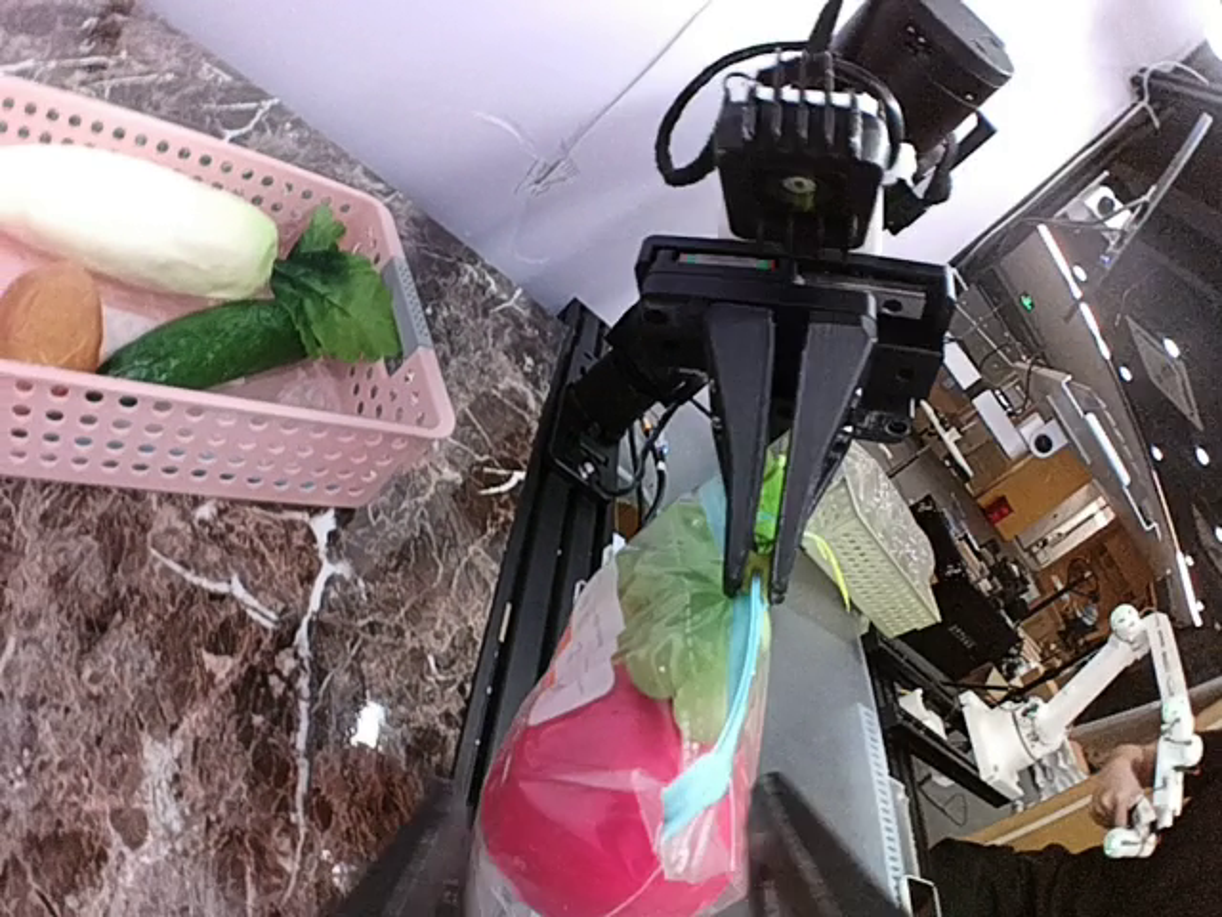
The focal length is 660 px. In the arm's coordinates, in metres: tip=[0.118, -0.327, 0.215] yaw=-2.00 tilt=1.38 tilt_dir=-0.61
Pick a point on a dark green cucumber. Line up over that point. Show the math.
Dark green cucumber: pixel (226, 342)
Where the gripper would land: (501, 847)
Error right in the picture ≈ -0.118 m
Error up in the picture ≈ 0.239 m
Picture right, in the arm's axes = (cos(yaw), sin(yaw)) = (cos(-2.00), sin(-2.00)) = (-0.416, -0.909)
Picture up, in the arm's axes = (-sin(yaw), cos(yaw)) = (0.909, -0.416)
Move = error right · picture right + error up · picture up = -0.118 · (-0.416, -0.909) + 0.239 · (0.909, -0.416) = (0.266, 0.008) m
Goal = tip + move = (0.118, -0.327) + (0.266, 0.008) = (0.384, -0.319) m
Length of the move = √(0.266² + 0.008²) = 0.266 m
Already lined up (within 0.02 m)? 0.266 ≥ 0.02, so no
